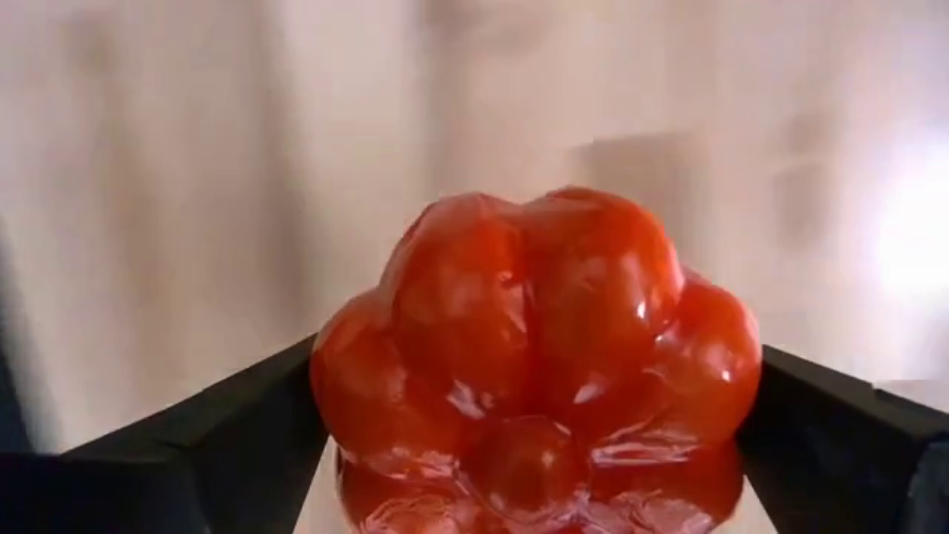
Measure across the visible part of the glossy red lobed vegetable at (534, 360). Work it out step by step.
True span ≈ 7.1 cm
Endpoints: (313, 360), (761, 360)
Span in the image = 761 - 313 = 448 px
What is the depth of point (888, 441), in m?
0.06
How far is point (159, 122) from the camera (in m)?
0.14
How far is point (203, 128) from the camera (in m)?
0.15
